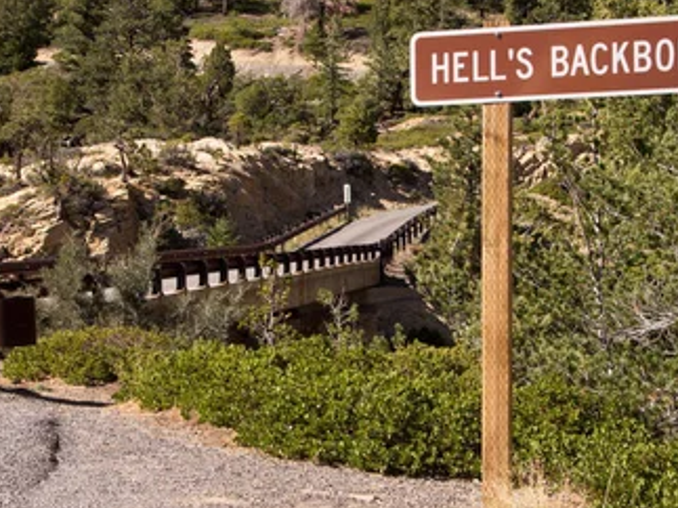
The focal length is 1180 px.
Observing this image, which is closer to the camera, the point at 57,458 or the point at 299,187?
the point at 57,458

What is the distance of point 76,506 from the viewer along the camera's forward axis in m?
6.91

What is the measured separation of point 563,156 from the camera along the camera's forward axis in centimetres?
1350

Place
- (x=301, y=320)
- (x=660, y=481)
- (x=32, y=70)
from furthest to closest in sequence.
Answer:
1. (x=32, y=70)
2. (x=301, y=320)
3. (x=660, y=481)

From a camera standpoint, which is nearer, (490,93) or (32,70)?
(490,93)

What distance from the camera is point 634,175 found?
479 inches

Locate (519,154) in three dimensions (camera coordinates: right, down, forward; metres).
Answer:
(7.38, -4.07, 47.89)

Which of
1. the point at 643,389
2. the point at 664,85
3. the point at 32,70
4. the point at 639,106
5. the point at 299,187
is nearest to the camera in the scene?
the point at 664,85

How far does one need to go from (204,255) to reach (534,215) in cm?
1136

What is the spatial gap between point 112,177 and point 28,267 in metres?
15.6

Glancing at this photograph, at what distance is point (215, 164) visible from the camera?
1759 inches

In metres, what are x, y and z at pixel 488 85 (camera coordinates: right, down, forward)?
(0.69, -0.78, 5.40)

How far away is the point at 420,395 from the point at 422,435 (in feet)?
1.55

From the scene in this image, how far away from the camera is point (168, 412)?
10.8 metres

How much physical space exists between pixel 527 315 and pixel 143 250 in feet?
23.4

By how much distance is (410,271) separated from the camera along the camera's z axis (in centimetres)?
3438

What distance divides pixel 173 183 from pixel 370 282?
363 inches

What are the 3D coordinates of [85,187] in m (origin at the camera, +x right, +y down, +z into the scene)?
(-7.08, -1.84, 33.11)

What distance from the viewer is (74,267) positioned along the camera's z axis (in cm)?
1653

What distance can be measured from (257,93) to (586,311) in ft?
200

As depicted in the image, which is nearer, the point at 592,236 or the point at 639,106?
the point at 592,236

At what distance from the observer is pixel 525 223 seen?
15.5 meters

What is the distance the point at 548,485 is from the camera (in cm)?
696
